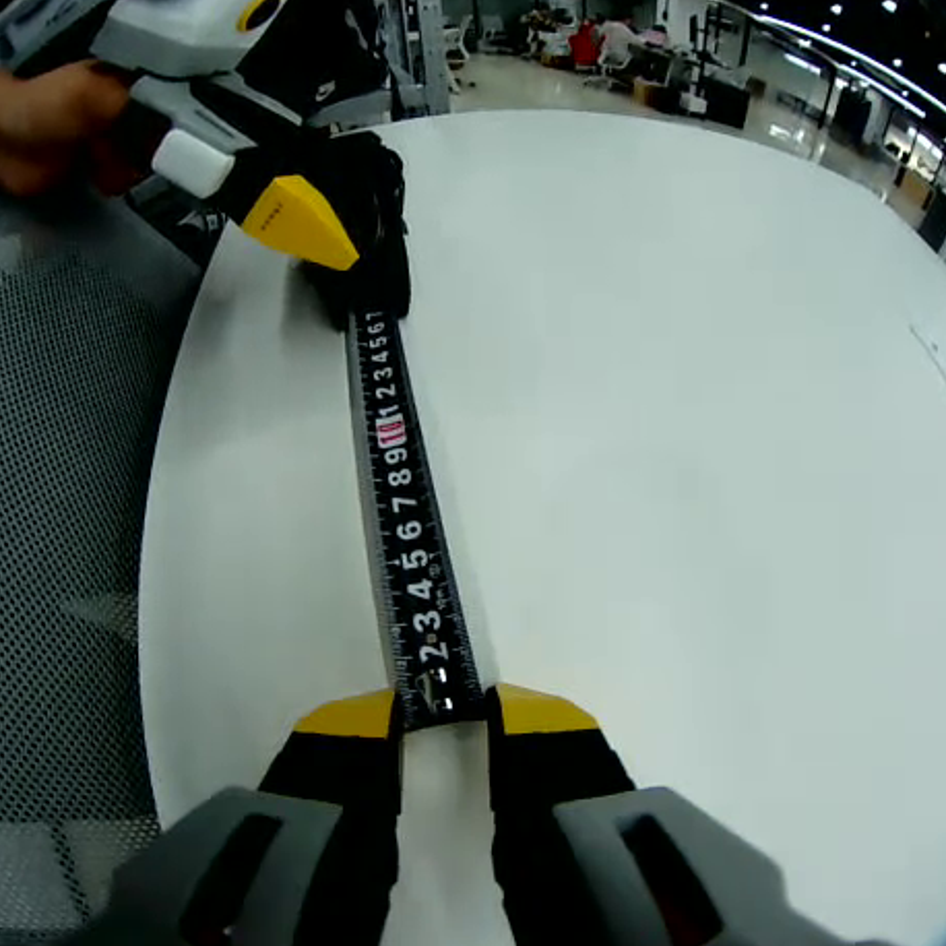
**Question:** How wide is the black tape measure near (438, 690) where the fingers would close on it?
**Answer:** about 2.4 centimetres

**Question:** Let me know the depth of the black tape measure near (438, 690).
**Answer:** about 11.1 centimetres

